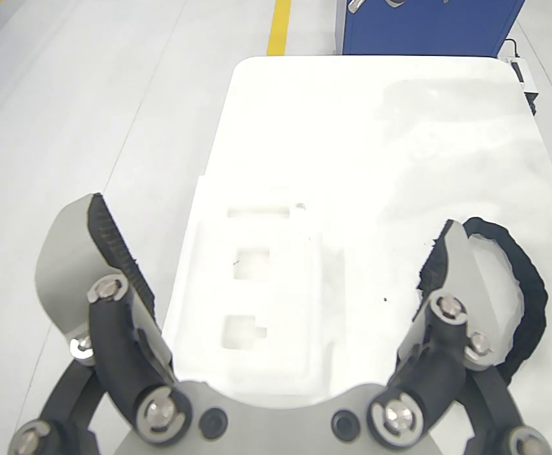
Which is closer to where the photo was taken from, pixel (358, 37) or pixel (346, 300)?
pixel (346, 300)
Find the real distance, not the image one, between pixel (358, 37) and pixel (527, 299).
1.128 meters
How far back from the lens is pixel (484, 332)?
0.082 meters
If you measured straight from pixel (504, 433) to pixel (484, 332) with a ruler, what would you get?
0.024 meters
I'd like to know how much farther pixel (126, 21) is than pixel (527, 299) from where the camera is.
1.545 meters
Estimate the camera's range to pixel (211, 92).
1.534 meters
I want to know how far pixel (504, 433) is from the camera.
0.067 meters
